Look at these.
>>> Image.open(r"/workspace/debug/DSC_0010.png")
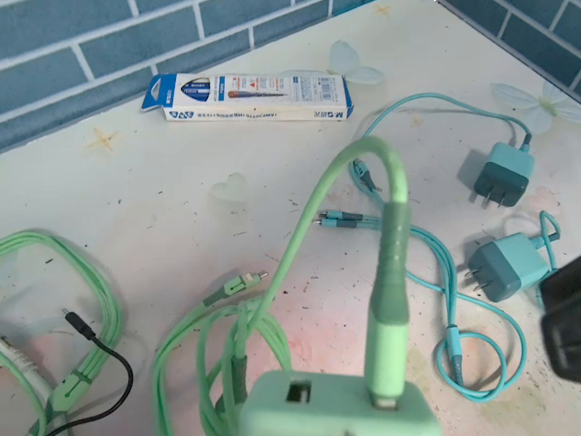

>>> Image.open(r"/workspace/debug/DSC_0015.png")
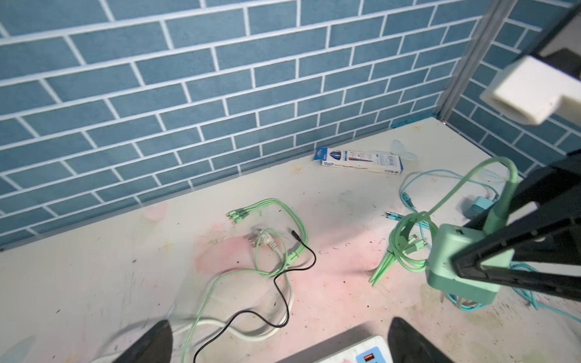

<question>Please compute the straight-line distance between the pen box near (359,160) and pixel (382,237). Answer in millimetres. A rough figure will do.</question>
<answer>About 188 millimetres.</answer>
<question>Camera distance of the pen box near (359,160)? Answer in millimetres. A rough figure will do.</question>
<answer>About 543 millimetres.</answer>
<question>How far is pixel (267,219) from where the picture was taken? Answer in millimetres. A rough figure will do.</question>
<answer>About 451 millimetres.</answer>
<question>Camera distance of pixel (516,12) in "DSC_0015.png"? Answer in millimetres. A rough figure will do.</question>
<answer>About 545 millimetres.</answer>
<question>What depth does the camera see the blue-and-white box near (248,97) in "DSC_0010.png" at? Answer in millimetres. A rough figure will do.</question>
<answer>About 396 millimetres.</answer>
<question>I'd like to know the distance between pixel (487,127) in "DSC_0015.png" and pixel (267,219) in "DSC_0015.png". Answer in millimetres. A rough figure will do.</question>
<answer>About 648 millimetres.</answer>
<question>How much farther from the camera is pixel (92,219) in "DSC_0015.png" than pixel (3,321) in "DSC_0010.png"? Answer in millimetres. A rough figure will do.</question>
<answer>194 millimetres.</answer>
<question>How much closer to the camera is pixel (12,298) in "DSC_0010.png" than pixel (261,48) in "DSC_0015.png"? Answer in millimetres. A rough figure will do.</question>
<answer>113 millimetres.</answer>
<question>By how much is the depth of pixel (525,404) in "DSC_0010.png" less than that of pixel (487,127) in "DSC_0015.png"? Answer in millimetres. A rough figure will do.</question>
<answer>405 millimetres.</answer>
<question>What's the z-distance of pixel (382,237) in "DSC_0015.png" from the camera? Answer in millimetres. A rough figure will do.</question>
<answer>About 425 millimetres.</answer>
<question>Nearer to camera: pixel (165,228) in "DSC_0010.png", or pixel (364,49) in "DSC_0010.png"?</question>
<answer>Pixel (165,228) in "DSC_0010.png".</answer>
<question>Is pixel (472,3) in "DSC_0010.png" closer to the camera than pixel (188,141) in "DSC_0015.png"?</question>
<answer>No.</answer>
